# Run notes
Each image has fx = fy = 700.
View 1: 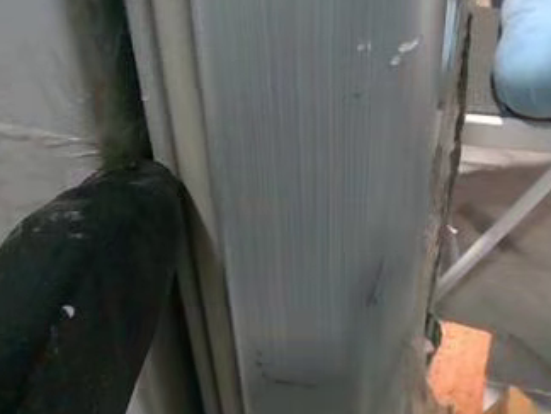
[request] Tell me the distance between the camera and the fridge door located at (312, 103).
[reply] approx. 81 mm
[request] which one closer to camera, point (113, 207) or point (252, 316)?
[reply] point (113, 207)
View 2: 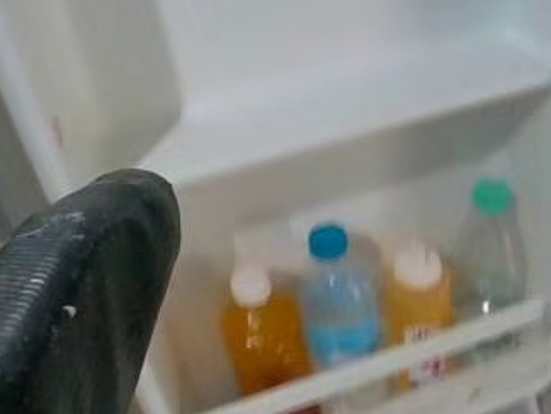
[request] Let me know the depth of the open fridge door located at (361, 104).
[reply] approx. 456 mm
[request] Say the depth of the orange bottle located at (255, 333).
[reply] approx. 563 mm
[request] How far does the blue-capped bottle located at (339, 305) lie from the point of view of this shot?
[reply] approx. 557 mm
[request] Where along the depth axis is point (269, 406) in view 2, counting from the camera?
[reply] approx. 564 mm
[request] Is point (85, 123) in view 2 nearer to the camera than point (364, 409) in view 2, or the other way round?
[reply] point (85, 123) in view 2
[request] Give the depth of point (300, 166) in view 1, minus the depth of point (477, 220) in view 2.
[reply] -482 mm
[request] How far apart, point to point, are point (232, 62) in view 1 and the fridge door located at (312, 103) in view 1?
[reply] approx. 10 mm
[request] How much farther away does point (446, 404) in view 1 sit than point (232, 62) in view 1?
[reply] approx. 680 mm
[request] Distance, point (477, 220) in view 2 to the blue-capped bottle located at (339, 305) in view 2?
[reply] approx. 135 mm
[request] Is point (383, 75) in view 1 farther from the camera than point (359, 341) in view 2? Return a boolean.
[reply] false
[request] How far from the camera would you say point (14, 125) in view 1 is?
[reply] approx. 90 mm
